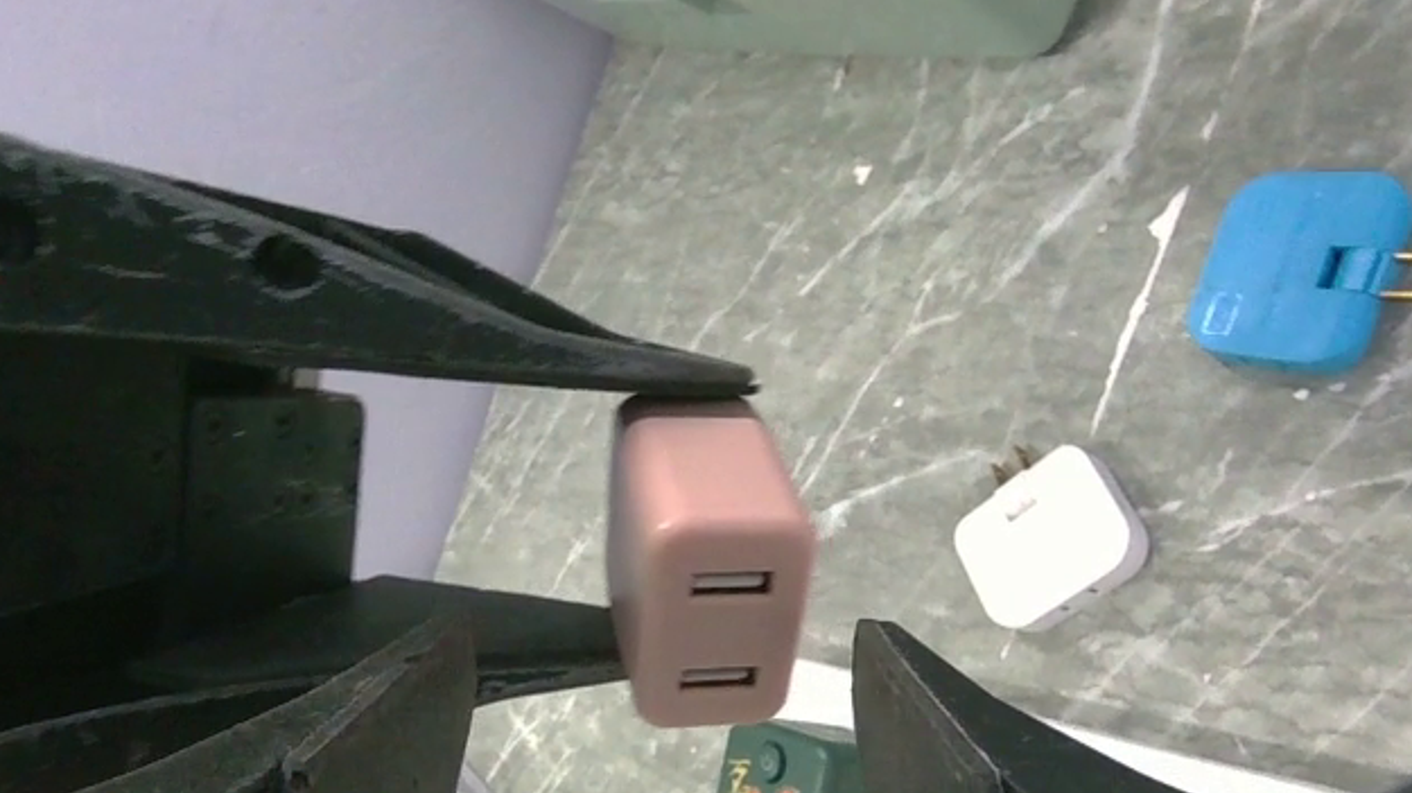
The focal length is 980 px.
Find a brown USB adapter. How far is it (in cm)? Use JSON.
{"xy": [715, 536], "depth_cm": 14.0}
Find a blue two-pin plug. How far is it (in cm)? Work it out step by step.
Pixel: (1306, 260)
Opposite edges: (1319, 172), (1319, 373)
Size in pixels = 373 - 172 = 201 px
Physical size ≈ 6.9 cm
Distance = focal length * physical size / size in pixels = 980 * 6.9 / 201 = 33.6 cm
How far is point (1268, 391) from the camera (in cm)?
33.8
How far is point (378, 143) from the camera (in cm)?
70.1
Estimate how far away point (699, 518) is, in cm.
14.0
